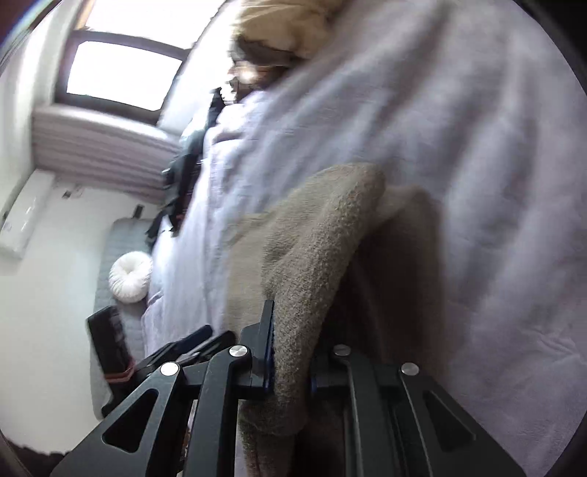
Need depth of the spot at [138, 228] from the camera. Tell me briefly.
The camera is 64.2 in from the spot at [138, 228].
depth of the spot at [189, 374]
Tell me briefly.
I'd say 2.8 in.
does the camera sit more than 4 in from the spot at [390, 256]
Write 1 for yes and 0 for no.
1
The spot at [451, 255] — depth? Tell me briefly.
The depth is 4.7 in.
